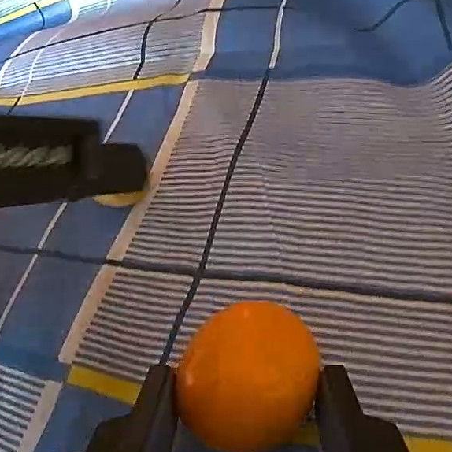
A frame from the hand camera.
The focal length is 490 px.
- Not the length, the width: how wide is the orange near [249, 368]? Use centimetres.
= 3
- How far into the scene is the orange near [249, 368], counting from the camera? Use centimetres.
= 11
